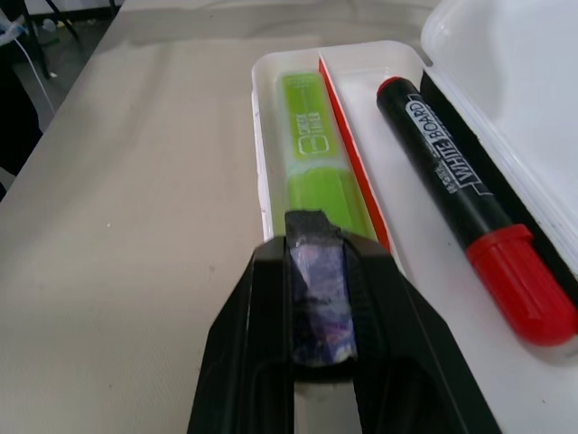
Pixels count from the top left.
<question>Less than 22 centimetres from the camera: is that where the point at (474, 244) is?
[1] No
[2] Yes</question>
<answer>2</answer>
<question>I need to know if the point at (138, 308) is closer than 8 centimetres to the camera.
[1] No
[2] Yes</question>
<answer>1</answer>
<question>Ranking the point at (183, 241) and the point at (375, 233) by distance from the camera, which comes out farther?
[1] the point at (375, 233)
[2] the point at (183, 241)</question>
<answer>2</answer>
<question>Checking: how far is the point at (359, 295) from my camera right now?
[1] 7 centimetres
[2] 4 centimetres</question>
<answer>1</answer>
